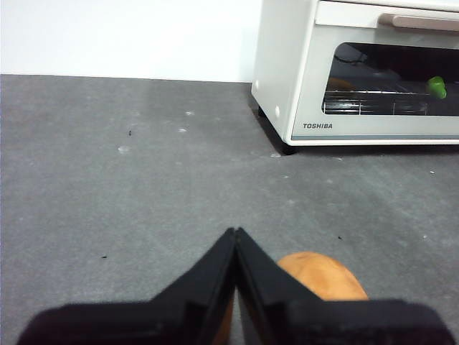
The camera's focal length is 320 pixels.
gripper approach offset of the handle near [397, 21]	11.0 inches
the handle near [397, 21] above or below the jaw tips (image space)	above
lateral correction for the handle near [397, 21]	right
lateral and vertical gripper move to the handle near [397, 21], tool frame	right by 6.8 inches, then up by 4.0 inches
